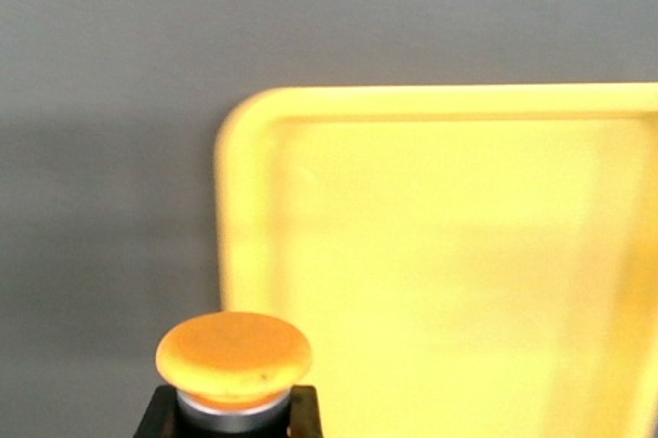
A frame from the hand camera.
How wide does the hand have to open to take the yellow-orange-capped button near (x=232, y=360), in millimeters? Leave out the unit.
38
